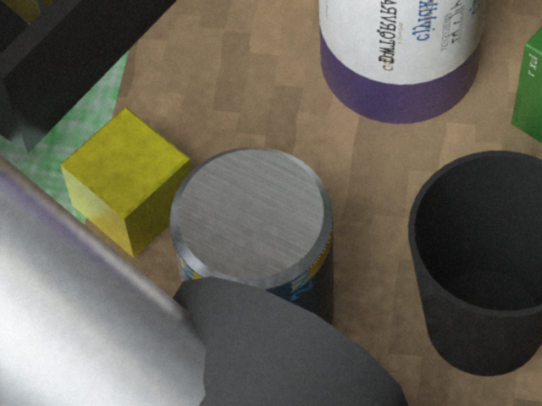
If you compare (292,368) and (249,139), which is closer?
(292,368)

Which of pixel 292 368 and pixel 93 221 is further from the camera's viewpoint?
pixel 93 221

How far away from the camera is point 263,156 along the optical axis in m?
0.750

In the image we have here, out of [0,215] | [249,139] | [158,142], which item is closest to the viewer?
[0,215]

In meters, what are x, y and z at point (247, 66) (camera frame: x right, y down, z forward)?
(-0.013, -0.076, 0.906)

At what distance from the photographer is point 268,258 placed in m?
0.725

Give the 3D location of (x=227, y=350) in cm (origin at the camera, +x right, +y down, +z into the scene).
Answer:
(-1.6, 5.3, 58.5)

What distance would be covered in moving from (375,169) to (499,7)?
0.416 ft

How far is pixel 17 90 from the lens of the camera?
2.745ft

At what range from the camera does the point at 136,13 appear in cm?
89.7

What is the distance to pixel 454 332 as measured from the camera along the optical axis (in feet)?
2.502

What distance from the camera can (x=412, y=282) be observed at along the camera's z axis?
83.9cm

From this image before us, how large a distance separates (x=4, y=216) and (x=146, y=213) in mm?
268

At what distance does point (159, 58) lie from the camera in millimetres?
910

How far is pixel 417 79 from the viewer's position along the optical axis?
846 mm

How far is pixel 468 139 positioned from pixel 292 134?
95 millimetres

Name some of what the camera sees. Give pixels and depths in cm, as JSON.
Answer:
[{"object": "cup", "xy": [481, 260], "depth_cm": 82.7}, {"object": "can", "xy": [257, 226], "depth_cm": 73.3}]

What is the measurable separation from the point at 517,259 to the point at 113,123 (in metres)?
0.217
